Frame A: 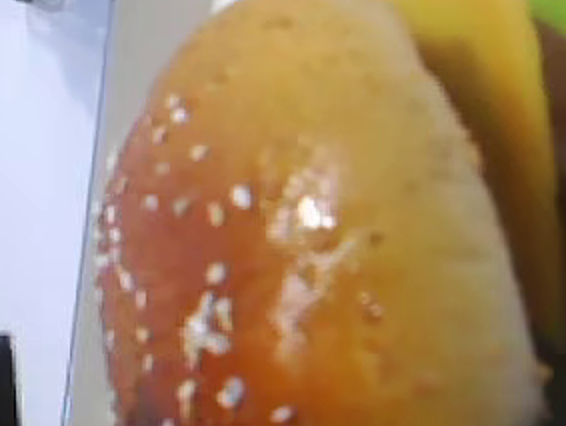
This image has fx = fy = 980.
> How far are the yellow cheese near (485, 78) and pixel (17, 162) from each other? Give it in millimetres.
306
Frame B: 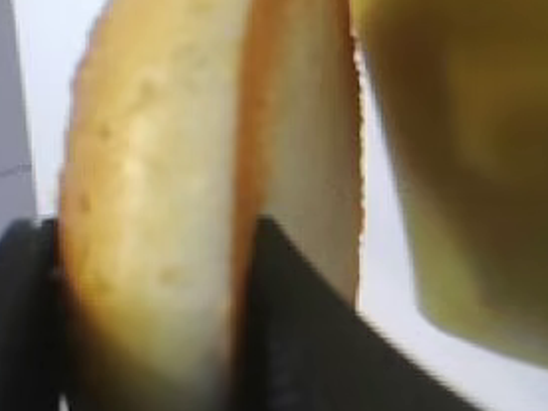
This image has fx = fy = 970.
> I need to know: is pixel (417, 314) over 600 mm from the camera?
No.
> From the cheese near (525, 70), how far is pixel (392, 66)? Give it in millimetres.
30
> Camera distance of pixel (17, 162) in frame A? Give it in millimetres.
390
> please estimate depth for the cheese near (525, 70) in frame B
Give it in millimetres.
147
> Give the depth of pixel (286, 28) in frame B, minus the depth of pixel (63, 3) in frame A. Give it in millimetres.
-126
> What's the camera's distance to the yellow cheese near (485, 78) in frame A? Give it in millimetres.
112
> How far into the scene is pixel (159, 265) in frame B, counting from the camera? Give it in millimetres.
96
